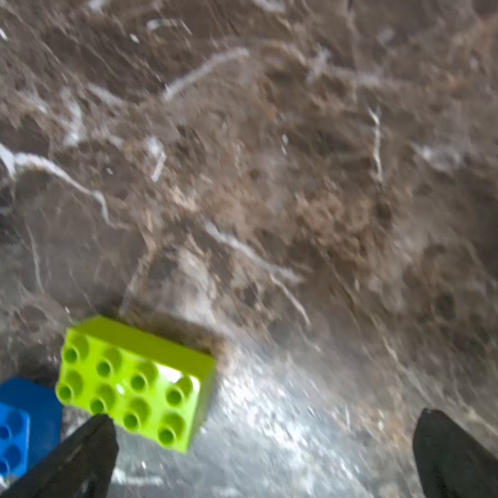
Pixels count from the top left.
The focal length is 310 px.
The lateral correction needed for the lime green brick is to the left.
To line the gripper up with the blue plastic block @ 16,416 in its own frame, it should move 11.9 cm left and 4.3 cm down.
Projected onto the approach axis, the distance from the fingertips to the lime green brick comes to 3.1 cm.
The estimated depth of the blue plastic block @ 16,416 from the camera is 14.7 cm.
